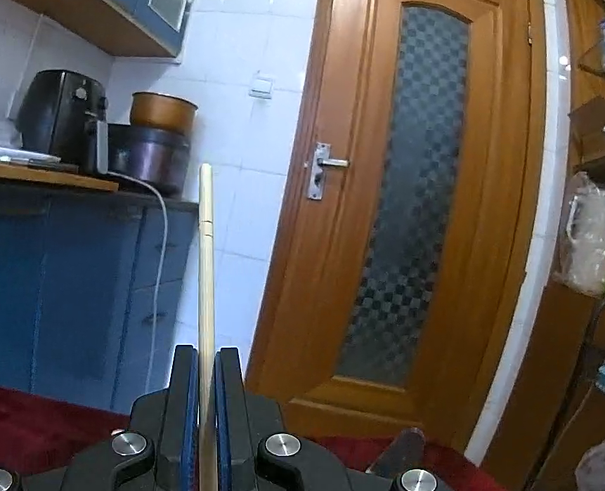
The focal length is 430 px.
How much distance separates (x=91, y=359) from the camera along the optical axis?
3.204 ft

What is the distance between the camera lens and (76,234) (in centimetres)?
82.4

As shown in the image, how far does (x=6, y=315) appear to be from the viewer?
64.5 centimetres

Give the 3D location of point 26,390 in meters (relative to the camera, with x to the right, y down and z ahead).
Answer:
(-0.554, 0.308, 0.725)

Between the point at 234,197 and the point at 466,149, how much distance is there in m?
0.813

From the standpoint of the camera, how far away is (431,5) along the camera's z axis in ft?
4.347

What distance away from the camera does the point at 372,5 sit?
132.2 cm

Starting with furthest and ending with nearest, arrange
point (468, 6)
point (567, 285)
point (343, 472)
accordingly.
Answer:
point (468, 6) → point (567, 285) → point (343, 472)

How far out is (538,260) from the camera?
133.6 centimetres

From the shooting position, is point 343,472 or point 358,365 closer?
point 343,472

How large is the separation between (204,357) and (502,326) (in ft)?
4.791

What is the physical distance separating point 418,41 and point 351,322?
964 mm

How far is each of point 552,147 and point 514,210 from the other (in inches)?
10.88

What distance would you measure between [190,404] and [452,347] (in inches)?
56.19

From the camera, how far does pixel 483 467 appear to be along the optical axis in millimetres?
1244

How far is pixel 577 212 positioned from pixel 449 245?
448mm

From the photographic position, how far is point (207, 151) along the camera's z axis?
149.1cm

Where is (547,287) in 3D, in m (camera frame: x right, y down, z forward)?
(0.788, 0.128, 1.217)

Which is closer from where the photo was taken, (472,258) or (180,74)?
(472,258)

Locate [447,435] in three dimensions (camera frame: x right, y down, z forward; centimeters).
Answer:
(54.5, 65.8, 138.5)

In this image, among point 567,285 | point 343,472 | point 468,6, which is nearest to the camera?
point 343,472

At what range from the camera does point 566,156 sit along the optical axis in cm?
123.7

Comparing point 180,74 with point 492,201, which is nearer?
point 492,201
